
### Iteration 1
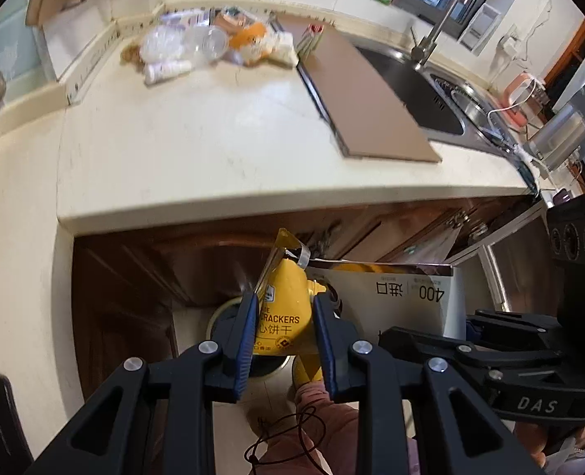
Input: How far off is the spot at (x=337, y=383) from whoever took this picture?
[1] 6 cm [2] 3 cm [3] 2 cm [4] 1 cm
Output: 1
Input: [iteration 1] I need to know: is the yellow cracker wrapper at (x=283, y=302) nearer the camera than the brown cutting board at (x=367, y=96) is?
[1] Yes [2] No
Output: 1
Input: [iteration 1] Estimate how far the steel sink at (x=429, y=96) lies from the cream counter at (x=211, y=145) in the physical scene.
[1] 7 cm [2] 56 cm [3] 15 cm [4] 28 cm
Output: 2

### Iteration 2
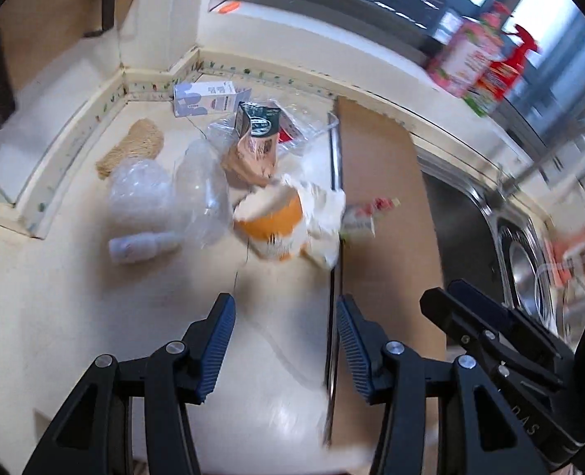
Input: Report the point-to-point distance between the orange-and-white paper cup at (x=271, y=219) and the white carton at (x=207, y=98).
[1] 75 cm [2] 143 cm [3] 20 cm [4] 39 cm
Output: 3
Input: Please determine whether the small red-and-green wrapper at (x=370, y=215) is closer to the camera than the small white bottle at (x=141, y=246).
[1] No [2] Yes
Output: 1
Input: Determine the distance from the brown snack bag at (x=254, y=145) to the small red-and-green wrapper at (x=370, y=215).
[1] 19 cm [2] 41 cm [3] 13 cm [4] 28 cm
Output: 3

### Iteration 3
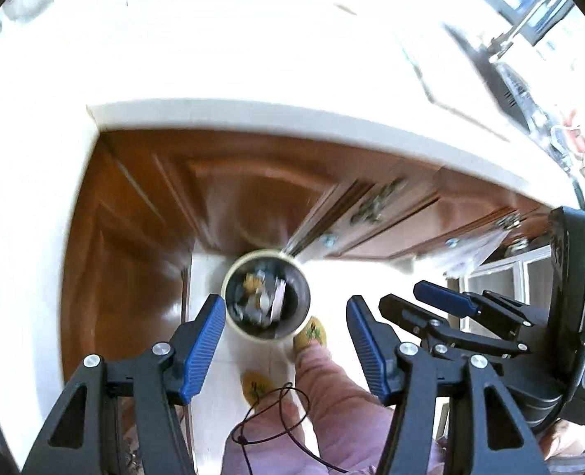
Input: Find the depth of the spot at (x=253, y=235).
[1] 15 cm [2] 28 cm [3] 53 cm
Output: 3
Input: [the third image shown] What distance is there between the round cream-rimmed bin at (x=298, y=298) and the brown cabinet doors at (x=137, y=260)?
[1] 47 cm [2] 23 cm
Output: 1
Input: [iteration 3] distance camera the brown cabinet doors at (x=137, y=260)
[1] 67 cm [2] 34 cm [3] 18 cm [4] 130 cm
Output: 2
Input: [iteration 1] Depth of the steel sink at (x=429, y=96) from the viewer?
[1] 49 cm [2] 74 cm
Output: 1
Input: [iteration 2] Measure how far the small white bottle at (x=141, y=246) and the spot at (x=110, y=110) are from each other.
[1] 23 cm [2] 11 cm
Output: 1
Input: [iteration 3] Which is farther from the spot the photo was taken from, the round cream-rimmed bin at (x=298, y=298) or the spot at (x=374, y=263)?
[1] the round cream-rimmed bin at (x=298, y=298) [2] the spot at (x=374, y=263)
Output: 2
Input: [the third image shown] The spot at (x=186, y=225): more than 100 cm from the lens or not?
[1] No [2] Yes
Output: 1
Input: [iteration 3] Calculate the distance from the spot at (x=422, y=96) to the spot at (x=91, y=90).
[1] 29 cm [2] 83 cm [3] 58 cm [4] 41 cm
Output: 1
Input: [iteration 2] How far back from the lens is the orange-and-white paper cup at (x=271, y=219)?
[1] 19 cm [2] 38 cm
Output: 1
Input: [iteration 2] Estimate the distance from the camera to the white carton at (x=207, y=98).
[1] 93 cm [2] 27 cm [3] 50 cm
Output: 2
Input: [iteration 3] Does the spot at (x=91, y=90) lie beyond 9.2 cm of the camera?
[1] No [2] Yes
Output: 2
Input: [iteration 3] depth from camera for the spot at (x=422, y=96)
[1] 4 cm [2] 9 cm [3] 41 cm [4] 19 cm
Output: 4
